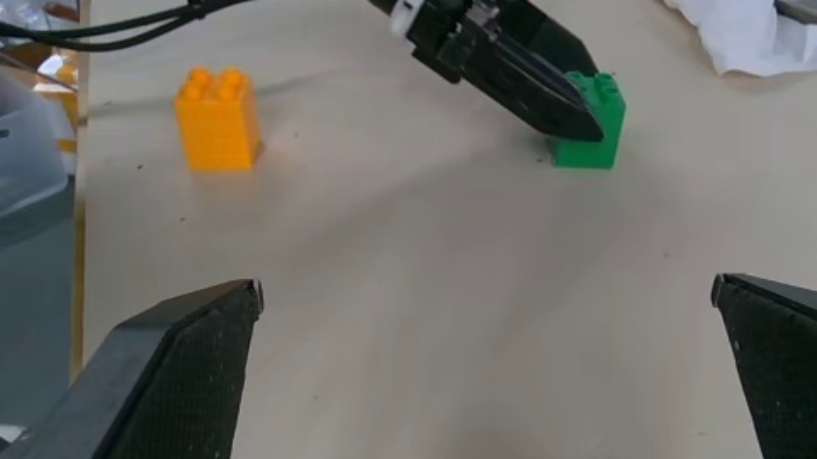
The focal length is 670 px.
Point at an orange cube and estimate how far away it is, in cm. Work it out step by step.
Location: (216, 106)
Edges: (212, 75), (223, 168)
Apparent size = √((223 - 212)² + (168 - 75)²) = 94 px
Actual size ≈ 4.5 cm
Depth = focal length · actual size / apparent size = 670 · 4.5 / 94 = 32.1 cm
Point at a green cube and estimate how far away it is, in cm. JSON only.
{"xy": [600, 89], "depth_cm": 33.7}
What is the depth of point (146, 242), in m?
0.292
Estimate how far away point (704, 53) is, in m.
0.483
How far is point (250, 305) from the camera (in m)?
0.095
